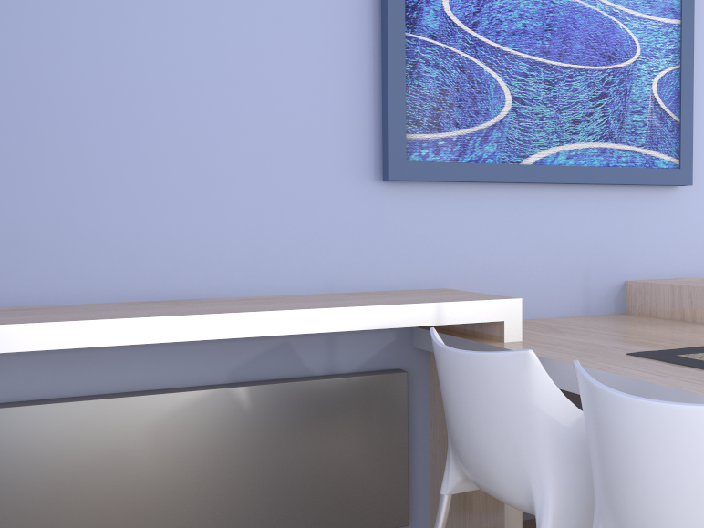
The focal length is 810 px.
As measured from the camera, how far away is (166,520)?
2.30m

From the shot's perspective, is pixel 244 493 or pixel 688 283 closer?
pixel 244 493

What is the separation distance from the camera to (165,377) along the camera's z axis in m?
2.37

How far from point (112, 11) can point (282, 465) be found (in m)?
1.39

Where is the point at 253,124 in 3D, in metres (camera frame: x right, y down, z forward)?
(-0.29, -0.42, 2.44)

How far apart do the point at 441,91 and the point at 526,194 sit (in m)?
0.50

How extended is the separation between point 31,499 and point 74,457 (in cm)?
15

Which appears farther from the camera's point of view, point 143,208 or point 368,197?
point 368,197

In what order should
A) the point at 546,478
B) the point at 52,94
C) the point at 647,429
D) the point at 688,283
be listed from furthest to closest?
1. the point at 688,283
2. the point at 52,94
3. the point at 546,478
4. the point at 647,429

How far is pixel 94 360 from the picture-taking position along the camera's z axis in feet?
7.52

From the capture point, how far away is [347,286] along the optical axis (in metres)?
2.57

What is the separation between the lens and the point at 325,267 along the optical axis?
2540 millimetres

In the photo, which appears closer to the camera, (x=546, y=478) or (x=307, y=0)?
(x=546, y=478)

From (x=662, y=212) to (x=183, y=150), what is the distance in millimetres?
1803

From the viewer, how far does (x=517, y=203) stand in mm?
2795

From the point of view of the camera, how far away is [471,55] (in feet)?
8.63

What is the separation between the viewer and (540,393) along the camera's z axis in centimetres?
163

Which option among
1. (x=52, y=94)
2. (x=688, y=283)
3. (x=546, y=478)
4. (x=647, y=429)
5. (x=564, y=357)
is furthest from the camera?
(x=688, y=283)

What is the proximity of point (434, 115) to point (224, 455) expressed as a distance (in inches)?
48.5

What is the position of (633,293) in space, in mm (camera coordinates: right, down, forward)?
(1036, 107, 2946)

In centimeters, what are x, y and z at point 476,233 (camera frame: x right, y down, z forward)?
(42, -10, 274)

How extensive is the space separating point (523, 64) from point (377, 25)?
52 centimetres

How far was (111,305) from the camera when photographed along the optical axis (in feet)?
7.22
